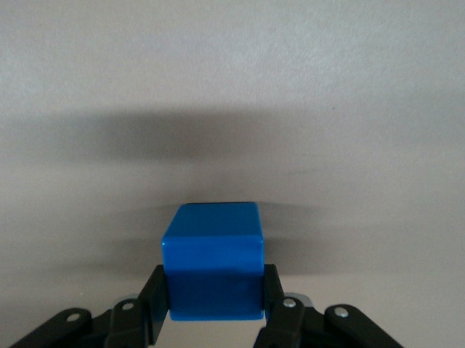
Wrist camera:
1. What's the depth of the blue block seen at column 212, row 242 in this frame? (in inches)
5 in
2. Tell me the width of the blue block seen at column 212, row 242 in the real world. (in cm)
5 cm
